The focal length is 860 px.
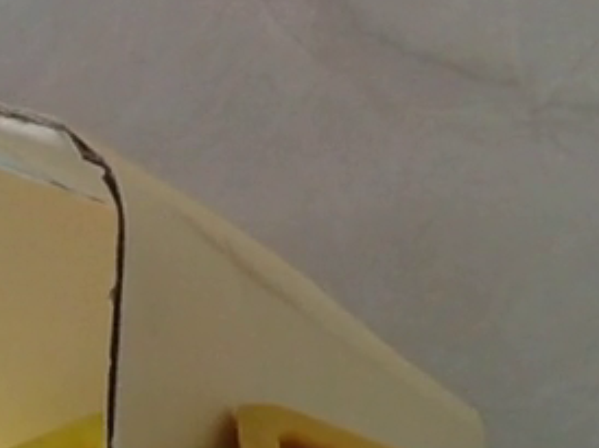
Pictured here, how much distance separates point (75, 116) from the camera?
288 mm

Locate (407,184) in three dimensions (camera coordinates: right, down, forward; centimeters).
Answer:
(2.7, -1.0, 22.8)

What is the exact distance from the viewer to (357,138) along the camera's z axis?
9.40 inches

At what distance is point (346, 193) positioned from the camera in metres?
0.234

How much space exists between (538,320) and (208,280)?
12.6 centimetres

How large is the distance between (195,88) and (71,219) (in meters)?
0.179

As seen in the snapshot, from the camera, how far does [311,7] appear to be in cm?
26.1

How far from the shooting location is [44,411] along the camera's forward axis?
0.097 meters

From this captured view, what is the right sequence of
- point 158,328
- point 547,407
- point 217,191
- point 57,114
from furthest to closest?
point 57,114 → point 217,191 → point 547,407 → point 158,328

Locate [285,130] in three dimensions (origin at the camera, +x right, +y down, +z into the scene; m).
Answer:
(-0.004, -0.027, 0.250)

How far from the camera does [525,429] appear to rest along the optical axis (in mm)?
196

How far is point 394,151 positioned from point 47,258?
0.148 m

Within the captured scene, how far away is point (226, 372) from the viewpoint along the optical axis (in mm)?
93

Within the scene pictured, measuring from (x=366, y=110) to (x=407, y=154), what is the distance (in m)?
0.019

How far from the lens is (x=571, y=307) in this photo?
0.660ft

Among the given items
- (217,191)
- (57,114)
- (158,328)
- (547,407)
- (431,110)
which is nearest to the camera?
(158,328)

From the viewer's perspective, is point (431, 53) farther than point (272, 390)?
Yes

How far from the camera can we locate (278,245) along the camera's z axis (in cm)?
23.7

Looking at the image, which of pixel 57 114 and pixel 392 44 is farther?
pixel 57 114

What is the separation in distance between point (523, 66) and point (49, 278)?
0.161 m

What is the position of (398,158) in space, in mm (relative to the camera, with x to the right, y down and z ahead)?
(26, -18, 231)
